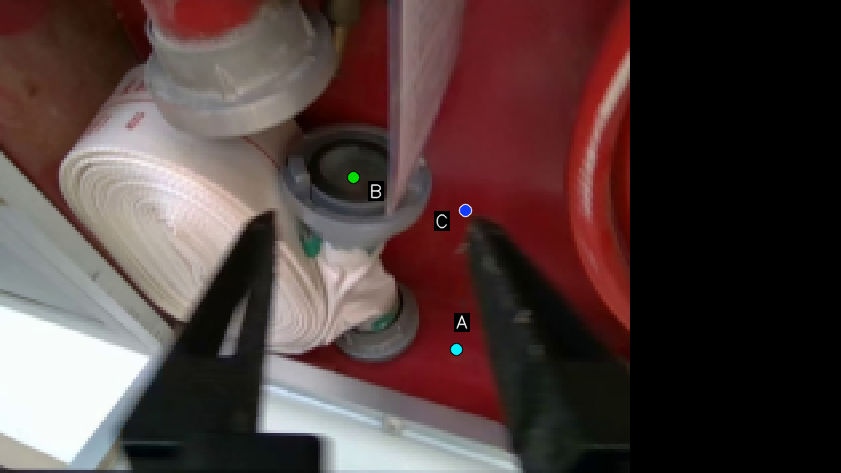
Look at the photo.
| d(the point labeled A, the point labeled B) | 0.278 m |
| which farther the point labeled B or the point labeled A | the point labeled A |
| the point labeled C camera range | 0.383 m |
